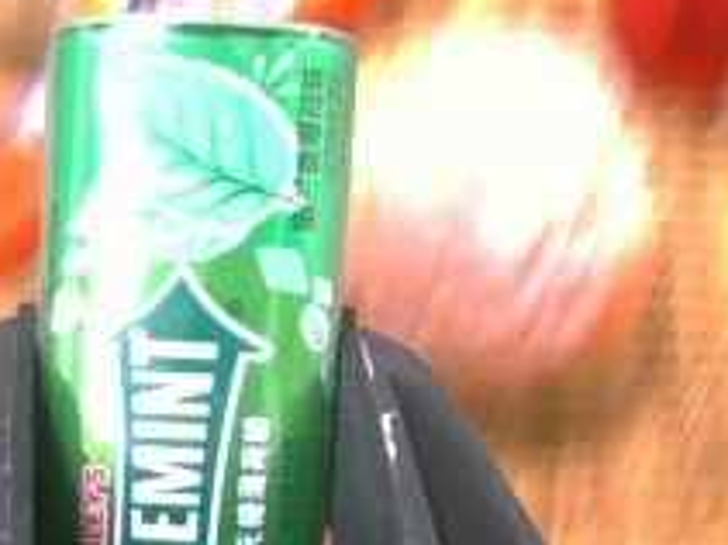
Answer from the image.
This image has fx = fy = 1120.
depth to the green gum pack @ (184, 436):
10.4 cm
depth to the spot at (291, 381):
10.9 cm
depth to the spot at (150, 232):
10.4 cm
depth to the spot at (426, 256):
21.5 cm
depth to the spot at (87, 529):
10.3 cm
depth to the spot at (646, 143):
29.4 cm
